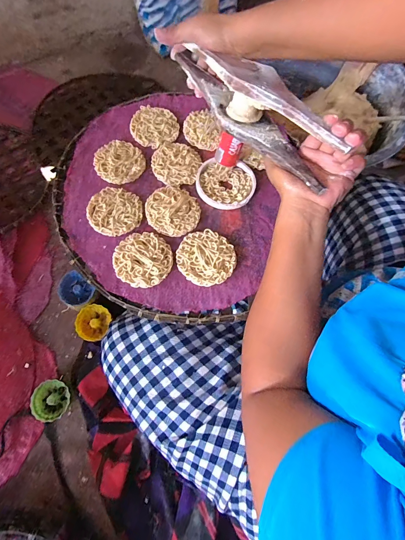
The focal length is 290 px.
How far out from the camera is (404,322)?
0.251 meters

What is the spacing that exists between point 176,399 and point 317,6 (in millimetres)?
455

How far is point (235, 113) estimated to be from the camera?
353 mm

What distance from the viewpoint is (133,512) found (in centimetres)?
47.8

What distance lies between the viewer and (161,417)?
388mm

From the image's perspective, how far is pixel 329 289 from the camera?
1.639 ft

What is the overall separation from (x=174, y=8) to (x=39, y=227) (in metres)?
0.678

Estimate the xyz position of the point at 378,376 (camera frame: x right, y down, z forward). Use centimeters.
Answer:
(11.1, 6.7, 20.4)

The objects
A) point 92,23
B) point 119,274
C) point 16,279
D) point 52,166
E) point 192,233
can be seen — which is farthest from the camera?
point 92,23

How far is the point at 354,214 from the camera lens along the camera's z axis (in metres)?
0.521

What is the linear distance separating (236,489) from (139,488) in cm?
19.7

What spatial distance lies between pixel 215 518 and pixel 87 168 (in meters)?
0.553

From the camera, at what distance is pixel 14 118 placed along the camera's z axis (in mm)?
682

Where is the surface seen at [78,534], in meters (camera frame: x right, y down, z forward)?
(-0.184, 0.381, 0.436)

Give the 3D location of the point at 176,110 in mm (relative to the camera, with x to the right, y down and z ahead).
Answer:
(-47, -272, 478)

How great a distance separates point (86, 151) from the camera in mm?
423

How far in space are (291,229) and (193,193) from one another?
6.57 inches

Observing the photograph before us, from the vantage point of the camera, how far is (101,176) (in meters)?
0.414

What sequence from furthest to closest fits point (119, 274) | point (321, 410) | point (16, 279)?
point (16, 279), point (119, 274), point (321, 410)

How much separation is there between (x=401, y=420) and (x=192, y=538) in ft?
1.434

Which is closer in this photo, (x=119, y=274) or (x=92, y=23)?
(x=119, y=274)

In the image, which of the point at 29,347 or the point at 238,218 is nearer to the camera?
the point at 238,218

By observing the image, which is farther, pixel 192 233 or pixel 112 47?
pixel 112 47
